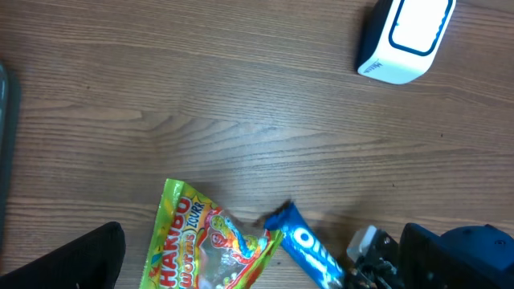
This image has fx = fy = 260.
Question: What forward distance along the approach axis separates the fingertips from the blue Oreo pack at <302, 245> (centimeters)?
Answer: 17.8 centimeters.

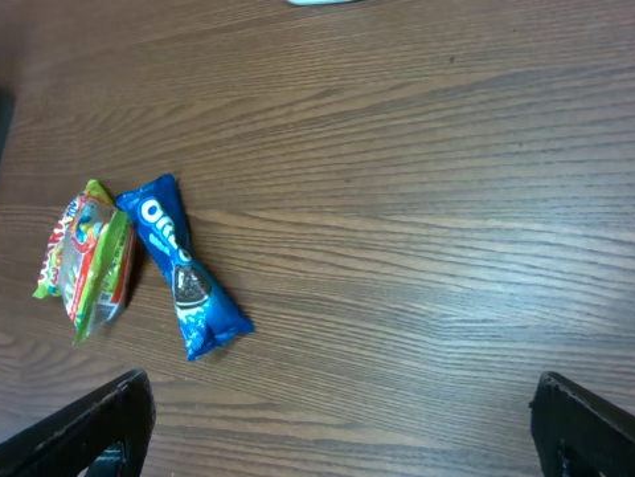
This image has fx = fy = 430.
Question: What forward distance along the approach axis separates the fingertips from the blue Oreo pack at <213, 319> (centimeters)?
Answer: 22.9 centimeters.

